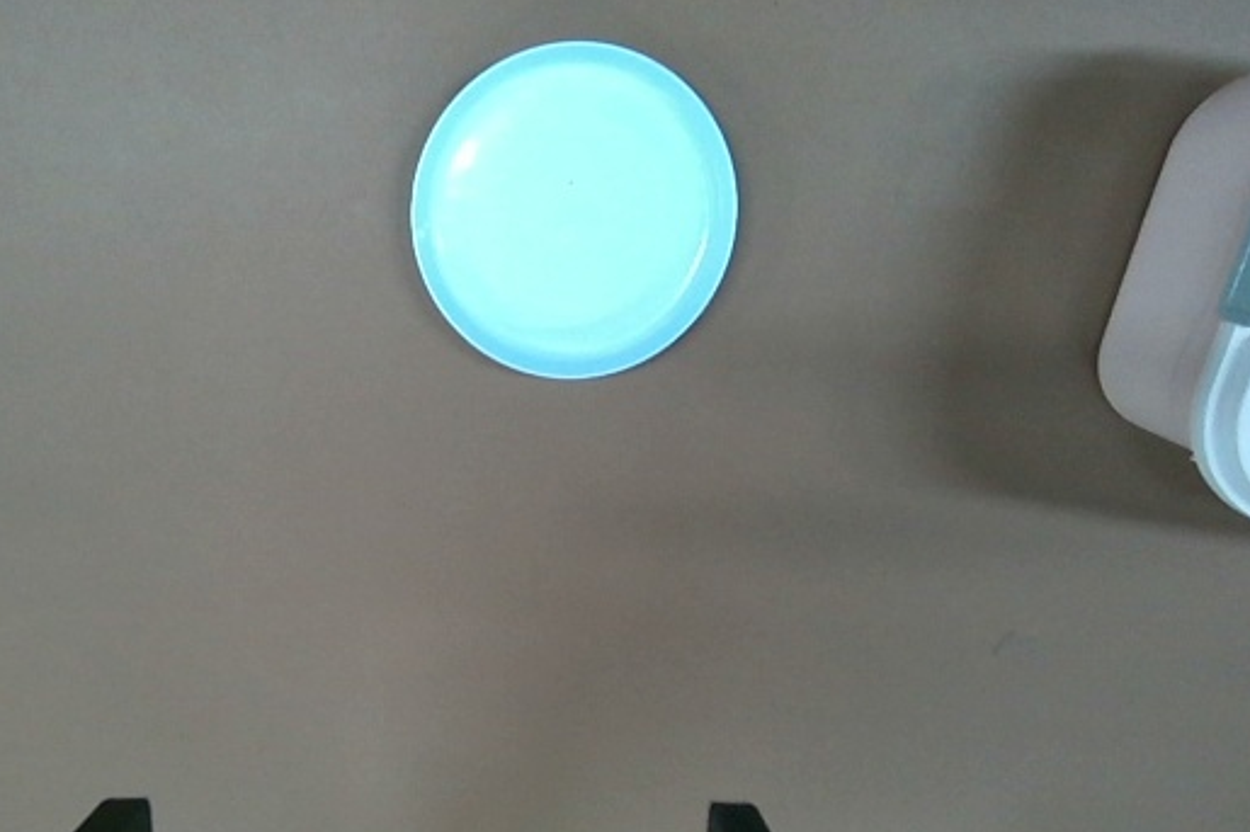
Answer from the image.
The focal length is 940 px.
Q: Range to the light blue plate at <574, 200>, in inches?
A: Roughly 21.4 inches from the viewpoint.
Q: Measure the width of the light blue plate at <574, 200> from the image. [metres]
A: Approximately 0.186 metres.
